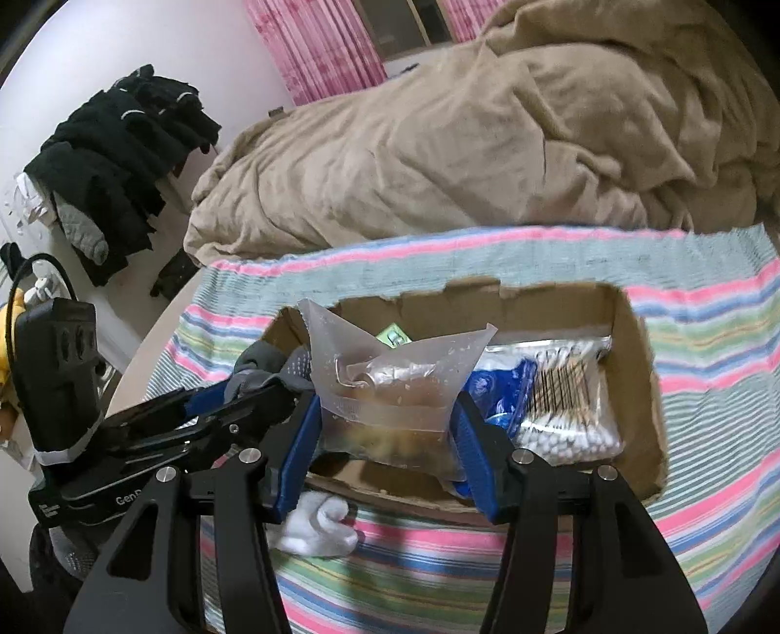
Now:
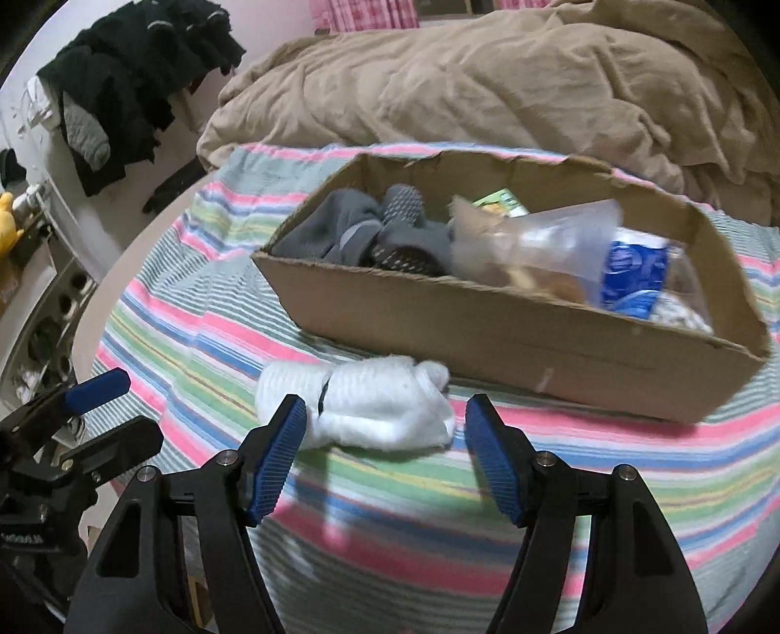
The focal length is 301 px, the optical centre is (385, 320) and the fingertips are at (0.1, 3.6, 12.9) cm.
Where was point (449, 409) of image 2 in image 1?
[350, 531]
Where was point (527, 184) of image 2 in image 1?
[417, 314]
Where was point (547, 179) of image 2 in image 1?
[434, 307]
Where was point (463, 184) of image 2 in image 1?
[367, 323]
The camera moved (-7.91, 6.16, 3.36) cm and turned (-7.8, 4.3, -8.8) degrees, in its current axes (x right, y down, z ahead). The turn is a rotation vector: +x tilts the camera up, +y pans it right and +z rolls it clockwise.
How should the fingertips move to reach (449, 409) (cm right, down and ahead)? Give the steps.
Same point in image 1: (350, 531)
Lens distortion: too large to triangulate
Depth ≈ 12.4 cm
Right of the camera ≈ 2.8 cm
Down from the camera ≈ 3.9 cm
Offset = (right, down, depth) − fingertips = (2.8, 3.9, 12.4) − (0.1, 3.6, 12.9) = (2.7, 0.3, -0.5) cm
Would closing now pinch that exact spot? maybe
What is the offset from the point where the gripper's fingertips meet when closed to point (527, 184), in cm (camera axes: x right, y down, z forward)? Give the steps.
Same point in image 1: (417, 314)
Lens distortion: too large to triangulate
Depth ≈ 16.4 cm
Right of the camera ≈ 9.1 cm
Down from the camera ≈ -8.8 cm
Offset = (right, down, depth) − fingertips = (9.1, -8.8, 16.4) − (0.1, 3.6, 12.9) = (9.0, -12.4, 3.5) cm
Would closing now pinch that exact spot? no
